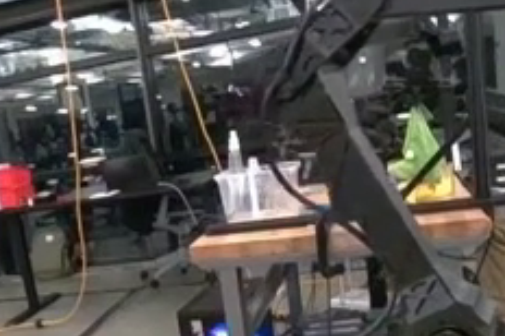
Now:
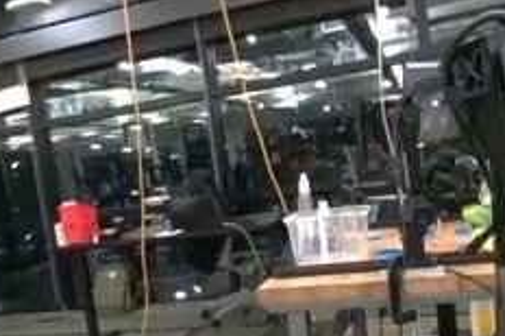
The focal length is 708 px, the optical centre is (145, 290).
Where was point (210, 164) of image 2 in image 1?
[144, 124]
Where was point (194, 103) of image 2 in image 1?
[128, 62]
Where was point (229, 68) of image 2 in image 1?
[163, 26]
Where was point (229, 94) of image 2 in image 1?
[163, 53]
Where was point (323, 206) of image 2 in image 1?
[253, 163]
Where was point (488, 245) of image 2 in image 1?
[411, 198]
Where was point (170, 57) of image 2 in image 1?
[103, 15]
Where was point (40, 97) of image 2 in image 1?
out of view
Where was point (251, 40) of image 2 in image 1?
out of view
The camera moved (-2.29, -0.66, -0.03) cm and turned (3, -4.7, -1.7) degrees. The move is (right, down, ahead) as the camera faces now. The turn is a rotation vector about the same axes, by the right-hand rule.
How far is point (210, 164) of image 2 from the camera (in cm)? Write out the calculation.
In image 1: (144, 124)
Lens distortion: small
Without the rotation = (144, 124) rotated by (-3, 4.7, 1.7) degrees = (206, 163)
Shift in x = 206 - 210 = -4 px, too small to triangulate
Depth by eye: about 476.6 cm
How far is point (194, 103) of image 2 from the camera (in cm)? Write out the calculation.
In image 1: (128, 62)
Lens distortion: small
Without the rotation = (128, 62) rotated by (-3, 4.7, 1.7) degrees = (192, 102)
Shift in x = 192 - 194 = -2 px, too small to triangulate
Depth by eye: about 473.4 cm
